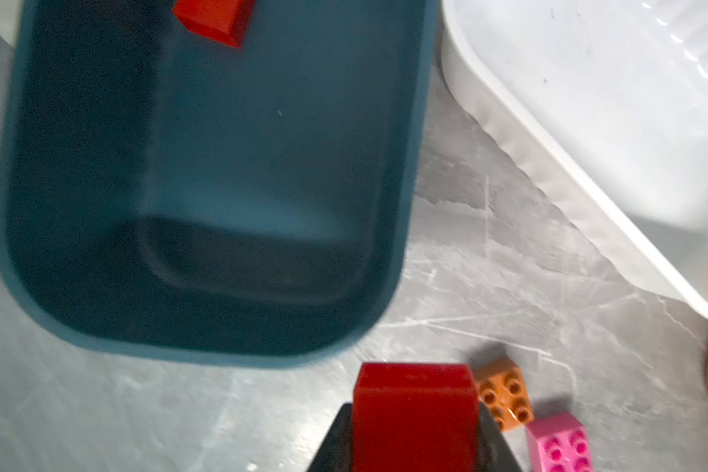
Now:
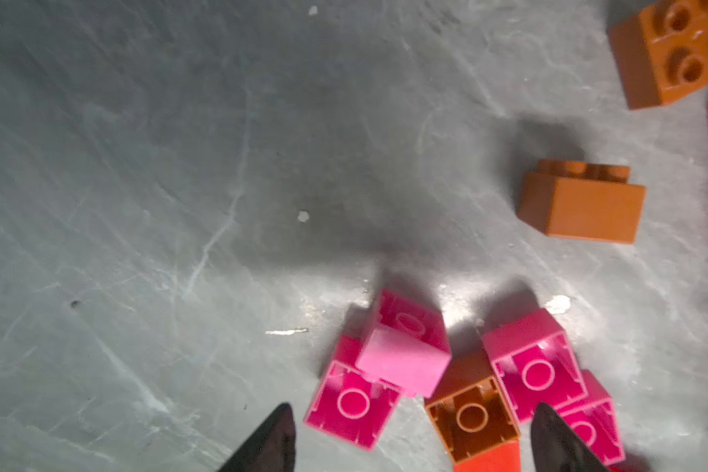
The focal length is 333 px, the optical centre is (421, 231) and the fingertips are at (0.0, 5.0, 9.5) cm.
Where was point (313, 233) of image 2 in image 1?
out of view
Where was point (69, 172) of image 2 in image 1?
[92, 418]
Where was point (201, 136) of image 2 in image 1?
[194, 405]
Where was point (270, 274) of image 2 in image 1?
out of view
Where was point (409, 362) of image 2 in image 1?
out of view
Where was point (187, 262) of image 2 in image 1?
out of view
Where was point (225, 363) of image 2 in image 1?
out of view
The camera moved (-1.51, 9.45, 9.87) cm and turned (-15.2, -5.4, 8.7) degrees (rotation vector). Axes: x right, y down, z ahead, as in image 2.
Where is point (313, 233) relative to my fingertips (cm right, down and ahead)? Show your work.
Match in image 1: out of view, so can't triangulate
Estimated depth ≈ 14.4 cm
Right of the camera = (x - centre x) * depth / focal length = (313 - 421) * 14.4 / 333 = -4.7 cm
Down from the camera = (y - centre y) * depth / focal length = (233 - 231) * 14.4 / 333 = 0.1 cm
Offset = (right, down, depth) - fingertips = (-4.7, 0.1, 14.4) - (0.0, 5.0, 9.5) = (-4.7, -4.9, 4.9) cm
Between the fingers? no
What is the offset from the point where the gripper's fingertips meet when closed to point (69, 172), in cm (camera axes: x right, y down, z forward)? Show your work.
Match in image 1: (92, 418)
Lens distortion: small, but non-square pixels can throw off triangulation
Estimated depth ≈ 13.5 cm
Right of the camera = (x - centre x) * depth / focal length = (69 - 421) * 13.5 / 333 = -14.3 cm
Down from the camera = (y - centre y) * depth / focal length = (172 - 231) * 13.5 / 333 = -2.4 cm
Offset = (right, down, depth) - fingertips = (-14.3, -2.4, 13.5) - (0.0, 5.0, 9.5) = (-14.3, -7.4, 4.0) cm
Between the fingers? no
